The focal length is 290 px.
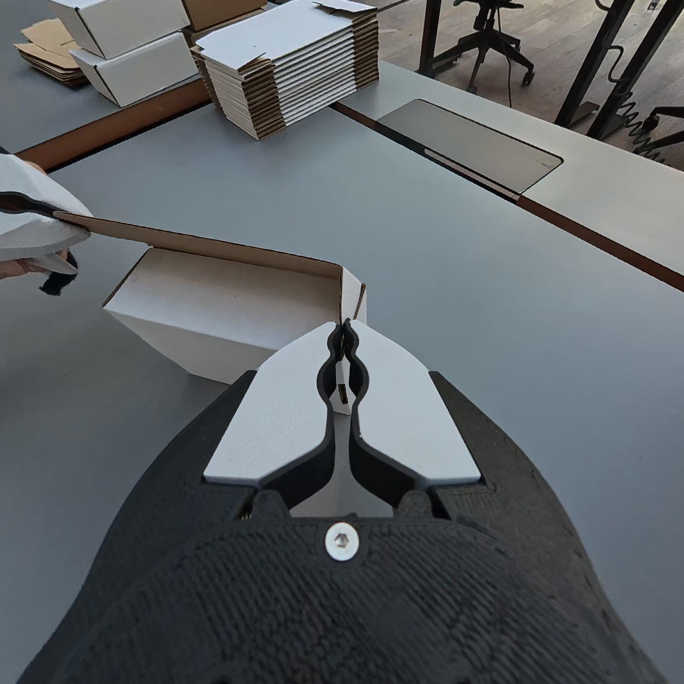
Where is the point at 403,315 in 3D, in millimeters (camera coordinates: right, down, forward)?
(60, -26, 278)

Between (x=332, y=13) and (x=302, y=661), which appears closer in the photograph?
(x=302, y=661)

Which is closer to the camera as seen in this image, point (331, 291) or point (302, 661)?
point (302, 661)

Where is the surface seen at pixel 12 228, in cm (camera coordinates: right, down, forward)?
(-18.0, -6.2, 15.7)

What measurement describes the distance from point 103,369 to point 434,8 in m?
2.618

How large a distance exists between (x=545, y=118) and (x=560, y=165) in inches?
74.12

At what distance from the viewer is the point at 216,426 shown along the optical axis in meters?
0.076

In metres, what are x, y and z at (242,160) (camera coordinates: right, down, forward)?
(-0.147, -0.270, 0.426)

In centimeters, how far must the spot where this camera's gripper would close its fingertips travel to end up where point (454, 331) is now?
15.9

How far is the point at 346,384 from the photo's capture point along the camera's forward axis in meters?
0.184

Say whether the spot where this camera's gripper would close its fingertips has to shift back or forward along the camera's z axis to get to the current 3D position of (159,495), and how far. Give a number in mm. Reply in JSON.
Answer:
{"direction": "back", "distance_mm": 84}

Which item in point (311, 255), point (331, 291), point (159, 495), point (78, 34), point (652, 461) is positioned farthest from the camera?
point (78, 34)

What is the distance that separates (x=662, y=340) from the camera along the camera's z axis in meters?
0.244

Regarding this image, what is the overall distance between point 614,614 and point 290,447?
6.3 centimetres

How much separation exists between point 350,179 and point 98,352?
355 millimetres

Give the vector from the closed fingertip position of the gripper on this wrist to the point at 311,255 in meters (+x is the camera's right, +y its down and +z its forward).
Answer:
(-0.035, -0.090, 0.179)

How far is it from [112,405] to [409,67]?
2816mm

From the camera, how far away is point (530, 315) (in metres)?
0.266

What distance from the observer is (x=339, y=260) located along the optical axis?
31.8 cm

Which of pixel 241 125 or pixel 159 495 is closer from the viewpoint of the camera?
pixel 159 495

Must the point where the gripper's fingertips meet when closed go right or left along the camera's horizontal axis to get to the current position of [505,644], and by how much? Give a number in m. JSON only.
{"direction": "right", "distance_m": 0.022}

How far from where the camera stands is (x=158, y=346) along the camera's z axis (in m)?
0.206

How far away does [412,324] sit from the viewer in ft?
0.894

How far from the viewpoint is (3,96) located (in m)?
0.541

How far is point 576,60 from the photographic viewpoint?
1.936 meters

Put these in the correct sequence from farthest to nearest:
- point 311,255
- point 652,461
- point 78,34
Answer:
1. point 78,34
2. point 311,255
3. point 652,461

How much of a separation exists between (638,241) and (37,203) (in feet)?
1.627
